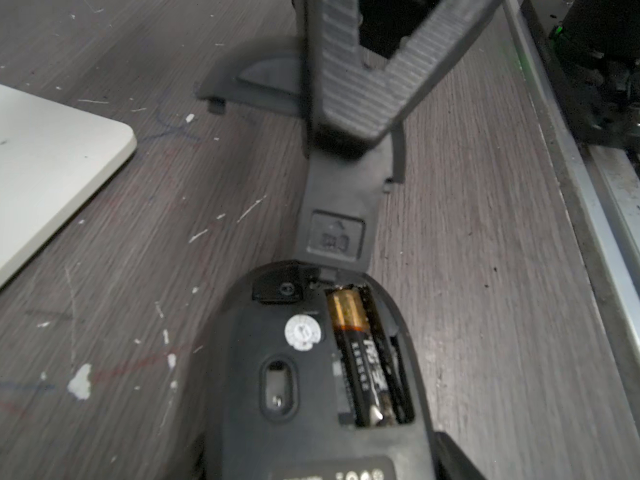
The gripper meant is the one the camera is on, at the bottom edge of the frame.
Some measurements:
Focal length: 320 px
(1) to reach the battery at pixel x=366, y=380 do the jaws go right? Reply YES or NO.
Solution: YES
